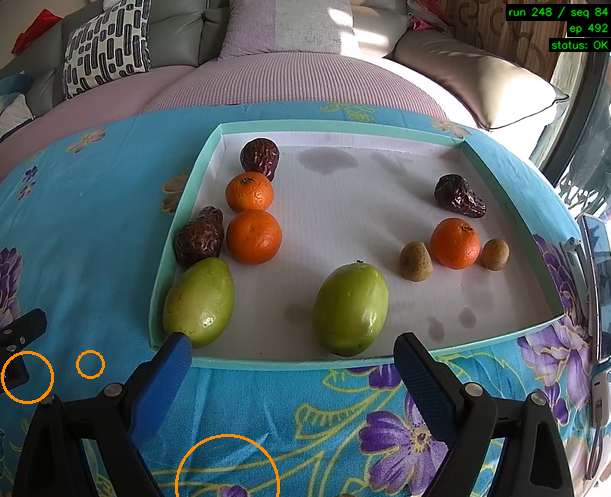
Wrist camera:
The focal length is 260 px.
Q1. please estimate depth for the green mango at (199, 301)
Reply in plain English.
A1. Depth: 0.121 m.

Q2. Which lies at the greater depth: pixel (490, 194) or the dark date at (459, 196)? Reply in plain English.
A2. It would be pixel (490, 194).

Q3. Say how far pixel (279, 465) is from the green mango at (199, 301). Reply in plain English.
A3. 0.096 m or so.

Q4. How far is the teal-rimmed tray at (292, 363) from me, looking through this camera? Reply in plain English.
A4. The depth is 0.114 m.

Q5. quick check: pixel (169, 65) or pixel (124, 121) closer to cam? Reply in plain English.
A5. Pixel (124, 121), it seems.

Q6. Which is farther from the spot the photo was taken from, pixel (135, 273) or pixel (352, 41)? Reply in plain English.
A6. Pixel (352, 41) is the farther one.

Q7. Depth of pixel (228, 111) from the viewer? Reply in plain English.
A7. Around 0.329 m.

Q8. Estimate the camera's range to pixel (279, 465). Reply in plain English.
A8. Somewhere near 0.100 m.

